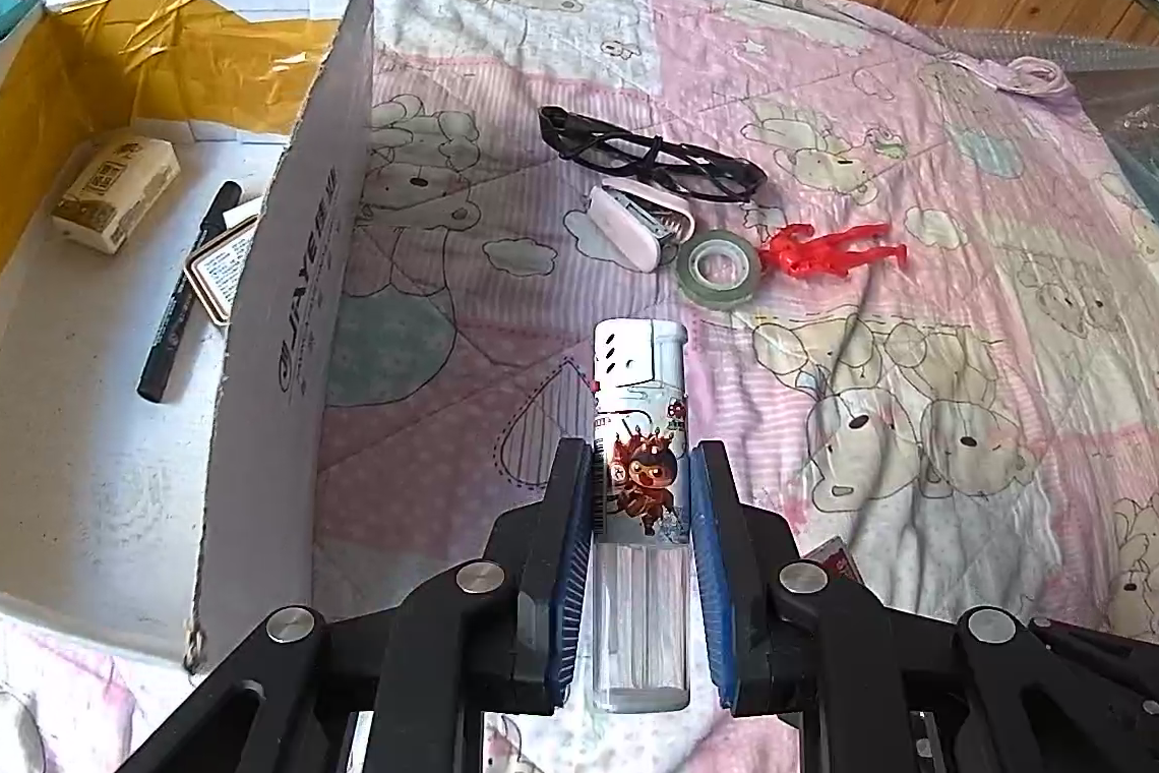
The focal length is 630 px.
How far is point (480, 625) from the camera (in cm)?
7.3
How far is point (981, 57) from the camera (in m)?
0.680
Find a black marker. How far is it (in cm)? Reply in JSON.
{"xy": [157, 370], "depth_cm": 23.2}
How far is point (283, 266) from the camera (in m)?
0.188
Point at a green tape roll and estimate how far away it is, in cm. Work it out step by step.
Location: (704, 246)
Opposite edges: (675, 270), (760, 270)
Span in pixels = 760 - 675 = 85 px
Physical span: about 4.9 cm
Distance = focal length * physical span / span in pixels = 630 * 4.9 / 85 = 36.3 cm
